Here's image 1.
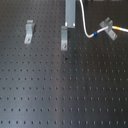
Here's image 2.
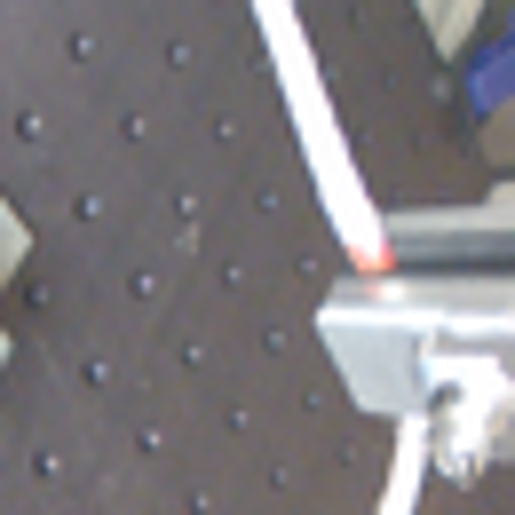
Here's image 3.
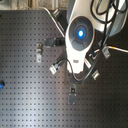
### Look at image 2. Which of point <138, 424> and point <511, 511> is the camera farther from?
Point <511, 511>.

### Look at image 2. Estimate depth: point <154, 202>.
0.249 m.

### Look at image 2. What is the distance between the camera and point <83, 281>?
0.231 m.

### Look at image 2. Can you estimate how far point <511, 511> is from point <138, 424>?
0.222 m.

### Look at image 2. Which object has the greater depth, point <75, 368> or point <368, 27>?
Point <368, 27>.

